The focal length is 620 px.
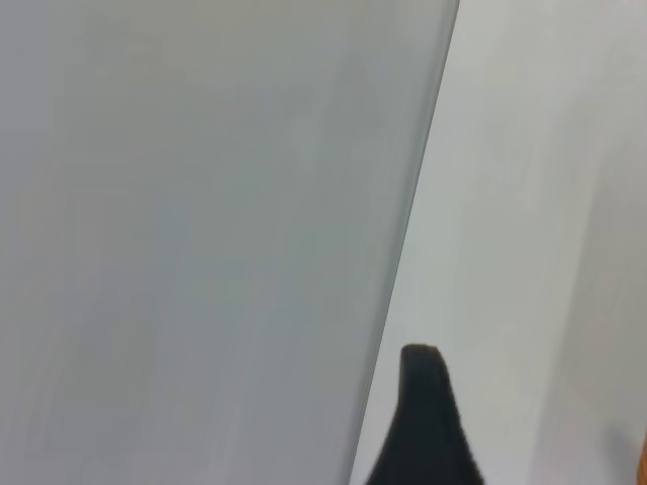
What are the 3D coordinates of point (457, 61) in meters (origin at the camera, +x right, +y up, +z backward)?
(0.134, 0.199, -0.657)

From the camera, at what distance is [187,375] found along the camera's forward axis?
50.5 cm

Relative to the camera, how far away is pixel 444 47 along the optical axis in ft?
2.18

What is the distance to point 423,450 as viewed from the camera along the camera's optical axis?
0.290ft

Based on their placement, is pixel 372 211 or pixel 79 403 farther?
pixel 372 211

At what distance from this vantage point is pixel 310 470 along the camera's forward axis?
61.5 centimetres

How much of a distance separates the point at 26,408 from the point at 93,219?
135 millimetres

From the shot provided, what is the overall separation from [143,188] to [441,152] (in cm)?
31.9

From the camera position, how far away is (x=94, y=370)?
0.45 metres

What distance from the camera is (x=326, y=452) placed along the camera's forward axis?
62.5 centimetres

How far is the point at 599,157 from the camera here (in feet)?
1.81

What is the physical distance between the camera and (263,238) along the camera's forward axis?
537 mm

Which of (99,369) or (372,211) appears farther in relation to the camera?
(372,211)

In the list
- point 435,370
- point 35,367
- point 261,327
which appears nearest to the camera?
point 435,370

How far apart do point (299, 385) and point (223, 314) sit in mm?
119

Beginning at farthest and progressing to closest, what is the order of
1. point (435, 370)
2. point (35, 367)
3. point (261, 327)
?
point (261, 327), point (35, 367), point (435, 370)

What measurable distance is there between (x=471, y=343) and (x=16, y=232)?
15.35 inches

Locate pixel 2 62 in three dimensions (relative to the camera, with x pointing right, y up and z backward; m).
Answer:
(-0.203, 0.116, -0.386)

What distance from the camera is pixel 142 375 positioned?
18.78 inches

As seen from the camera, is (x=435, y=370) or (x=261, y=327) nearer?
(x=435, y=370)

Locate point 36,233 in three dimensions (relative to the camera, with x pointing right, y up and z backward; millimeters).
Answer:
(-193, 11, -411)

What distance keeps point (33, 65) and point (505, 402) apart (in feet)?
1.49

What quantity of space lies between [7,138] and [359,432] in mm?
420
